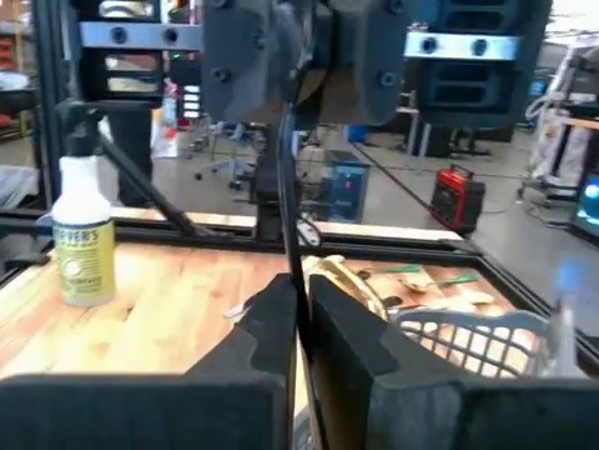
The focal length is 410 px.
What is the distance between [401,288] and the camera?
633 mm

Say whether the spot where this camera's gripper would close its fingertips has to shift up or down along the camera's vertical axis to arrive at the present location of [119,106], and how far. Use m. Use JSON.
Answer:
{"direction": "up", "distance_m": 0.067}

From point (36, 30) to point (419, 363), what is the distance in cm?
71.3

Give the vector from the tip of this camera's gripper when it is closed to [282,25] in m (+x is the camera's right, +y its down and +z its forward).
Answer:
(-0.006, -0.080, 0.016)

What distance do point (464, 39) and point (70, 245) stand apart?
1.502 feet

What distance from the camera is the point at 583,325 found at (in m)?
2.10

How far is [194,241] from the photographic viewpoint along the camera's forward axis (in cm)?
69.1

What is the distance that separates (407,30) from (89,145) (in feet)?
1.35

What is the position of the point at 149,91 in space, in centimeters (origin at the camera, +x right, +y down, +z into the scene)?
(-6.6, -5.8, 17.0)

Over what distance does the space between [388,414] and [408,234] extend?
0.81 m

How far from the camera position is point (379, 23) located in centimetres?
14.0

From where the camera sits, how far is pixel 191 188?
3539 mm

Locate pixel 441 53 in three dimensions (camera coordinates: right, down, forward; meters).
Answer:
(0.057, -0.069, 0.167)

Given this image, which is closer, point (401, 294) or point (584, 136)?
point (401, 294)

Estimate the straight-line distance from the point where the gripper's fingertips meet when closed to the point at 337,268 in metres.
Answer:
0.55

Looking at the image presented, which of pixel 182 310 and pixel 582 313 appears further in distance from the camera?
pixel 582 313

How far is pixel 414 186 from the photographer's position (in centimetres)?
412.6

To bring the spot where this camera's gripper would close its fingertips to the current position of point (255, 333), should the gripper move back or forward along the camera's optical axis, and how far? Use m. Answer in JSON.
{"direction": "back", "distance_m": 0.039}

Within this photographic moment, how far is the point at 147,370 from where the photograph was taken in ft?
1.31

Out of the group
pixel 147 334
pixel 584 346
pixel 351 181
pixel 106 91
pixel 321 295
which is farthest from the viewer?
pixel 351 181

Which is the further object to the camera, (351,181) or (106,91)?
(351,181)

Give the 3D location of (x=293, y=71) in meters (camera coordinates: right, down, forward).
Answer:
(-0.002, -0.049, 0.130)

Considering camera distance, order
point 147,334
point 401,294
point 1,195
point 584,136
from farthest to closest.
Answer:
point 584,136 > point 1,195 > point 401,294 > point 147,334

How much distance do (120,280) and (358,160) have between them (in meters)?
2.31

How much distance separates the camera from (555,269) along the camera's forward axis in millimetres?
2745

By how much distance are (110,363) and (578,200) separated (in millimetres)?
3924

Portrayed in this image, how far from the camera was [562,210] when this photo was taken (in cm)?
391.7
